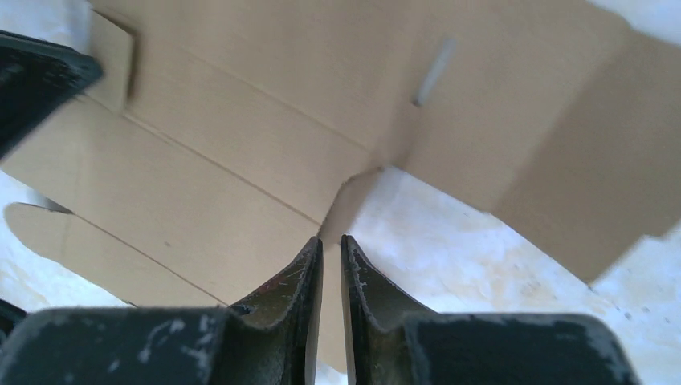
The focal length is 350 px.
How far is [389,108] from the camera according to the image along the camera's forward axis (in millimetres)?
158

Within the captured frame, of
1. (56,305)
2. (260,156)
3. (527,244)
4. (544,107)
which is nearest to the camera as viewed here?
(544,107)

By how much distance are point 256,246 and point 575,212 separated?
0.17 meters

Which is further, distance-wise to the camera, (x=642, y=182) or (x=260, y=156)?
(x=260, y=156)

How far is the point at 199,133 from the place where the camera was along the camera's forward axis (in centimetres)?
19.0

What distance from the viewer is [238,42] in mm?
166

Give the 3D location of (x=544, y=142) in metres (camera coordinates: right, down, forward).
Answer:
(0.085, -0.022, 0.145)

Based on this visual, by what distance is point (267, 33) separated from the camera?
0.16 m

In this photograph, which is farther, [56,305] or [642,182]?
[56,305]

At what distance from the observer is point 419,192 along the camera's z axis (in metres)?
0.17

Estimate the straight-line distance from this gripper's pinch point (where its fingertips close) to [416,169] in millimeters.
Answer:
54

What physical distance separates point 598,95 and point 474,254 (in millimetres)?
86

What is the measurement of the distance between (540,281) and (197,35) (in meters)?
0.21

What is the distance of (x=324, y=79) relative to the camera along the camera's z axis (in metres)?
0.16

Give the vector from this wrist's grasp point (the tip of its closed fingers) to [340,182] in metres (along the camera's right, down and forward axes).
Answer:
(0.004, -0.027, 0.028)

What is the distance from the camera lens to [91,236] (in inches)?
9.64

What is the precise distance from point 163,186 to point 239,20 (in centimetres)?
10.9

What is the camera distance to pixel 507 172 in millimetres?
154

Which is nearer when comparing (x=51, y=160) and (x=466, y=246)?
(x=466, y=246)

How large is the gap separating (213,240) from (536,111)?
0.19 m

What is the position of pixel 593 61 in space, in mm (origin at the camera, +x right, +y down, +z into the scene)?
(96, -51, 131)

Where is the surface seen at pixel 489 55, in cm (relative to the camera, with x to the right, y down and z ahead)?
(6.0, -5.6, 13.9)

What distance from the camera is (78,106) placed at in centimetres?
20.6

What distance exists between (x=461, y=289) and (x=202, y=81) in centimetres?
17.2

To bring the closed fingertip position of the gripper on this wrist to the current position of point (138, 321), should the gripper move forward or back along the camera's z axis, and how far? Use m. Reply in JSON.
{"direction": "back", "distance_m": 0.116}

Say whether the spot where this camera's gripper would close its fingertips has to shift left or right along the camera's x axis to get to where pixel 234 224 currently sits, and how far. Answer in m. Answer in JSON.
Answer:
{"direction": "left", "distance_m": 0.059}

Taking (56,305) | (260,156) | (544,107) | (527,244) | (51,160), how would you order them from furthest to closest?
(56,305), (51,160), (260,156), (527,244), (544,107)
